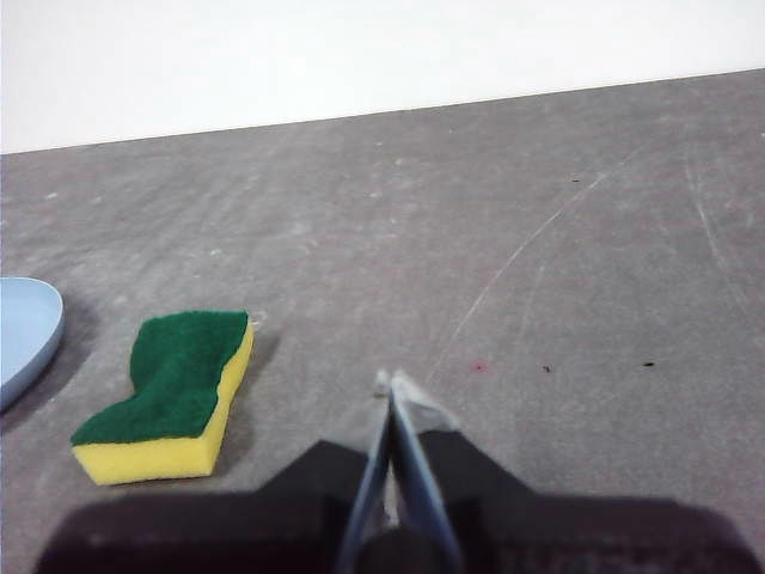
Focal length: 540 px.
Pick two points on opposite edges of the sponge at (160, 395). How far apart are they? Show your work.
Real size ≈ 10.1 cm
Opposite edges: (133, 481), (188, 311)
Size in pixels = √((188 - 133)² + (481 - 311)²) = 179 px
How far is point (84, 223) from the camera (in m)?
0.57
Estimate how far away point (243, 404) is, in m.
0.31
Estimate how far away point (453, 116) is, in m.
0.70
